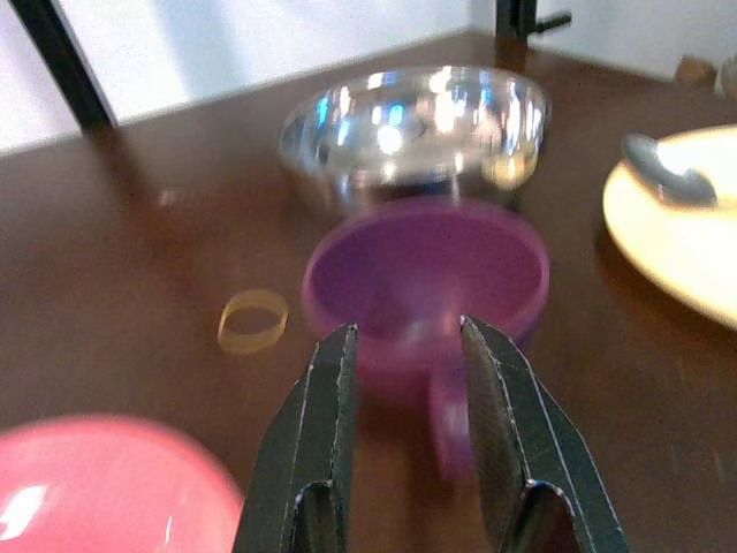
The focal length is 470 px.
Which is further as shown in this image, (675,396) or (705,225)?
(705,225)

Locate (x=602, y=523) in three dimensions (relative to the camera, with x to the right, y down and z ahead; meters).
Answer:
(0.030, 0.033, 0.061)

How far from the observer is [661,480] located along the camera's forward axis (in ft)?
0.588

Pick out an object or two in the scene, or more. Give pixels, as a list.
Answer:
- tan rubber band (252, 320)

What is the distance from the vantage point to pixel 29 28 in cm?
65.1

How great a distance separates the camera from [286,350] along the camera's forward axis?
0.250 m

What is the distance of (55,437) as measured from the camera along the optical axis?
20.7 cm

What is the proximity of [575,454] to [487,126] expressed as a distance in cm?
30.1

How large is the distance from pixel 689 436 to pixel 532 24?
972mm

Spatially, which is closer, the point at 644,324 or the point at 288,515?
the point at 288,515

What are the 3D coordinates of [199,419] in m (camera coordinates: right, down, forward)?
(-0.086, 0.073, 0.231)

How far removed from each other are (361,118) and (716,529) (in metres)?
0.322

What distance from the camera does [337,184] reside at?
0.901ft

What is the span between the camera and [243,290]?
0.296 meters

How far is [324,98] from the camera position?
36.2 cm

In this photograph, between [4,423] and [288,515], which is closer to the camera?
[288,515]

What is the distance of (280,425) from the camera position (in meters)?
0.074

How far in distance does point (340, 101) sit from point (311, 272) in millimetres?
203
